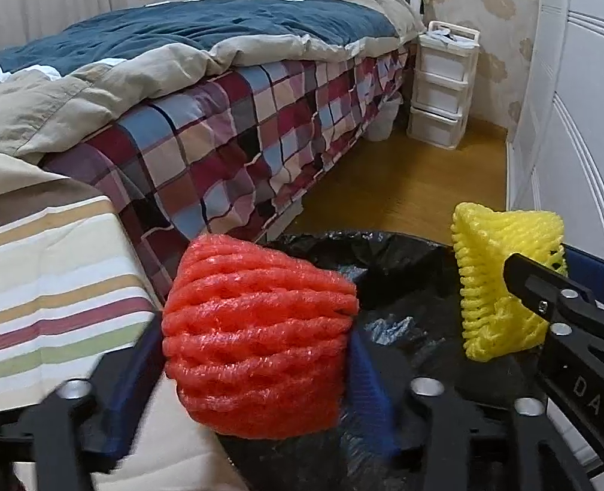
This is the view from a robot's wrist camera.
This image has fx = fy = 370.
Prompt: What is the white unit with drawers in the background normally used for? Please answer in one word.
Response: Storage

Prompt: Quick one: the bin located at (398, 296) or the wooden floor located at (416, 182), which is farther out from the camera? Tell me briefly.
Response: The wooden floor, I'd say.

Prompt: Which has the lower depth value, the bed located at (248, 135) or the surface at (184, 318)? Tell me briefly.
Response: The surface at (184, 318) is in front.

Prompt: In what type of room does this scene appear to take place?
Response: A bedroom

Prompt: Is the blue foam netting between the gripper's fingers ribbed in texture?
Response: The ribbed foam netting between the gripper's fingers is red, not blue.

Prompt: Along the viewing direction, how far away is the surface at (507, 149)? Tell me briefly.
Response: The camera is 169.6 cm from the surface at (507, 149).

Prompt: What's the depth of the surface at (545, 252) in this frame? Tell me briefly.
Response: Maybe 15.3 cm.

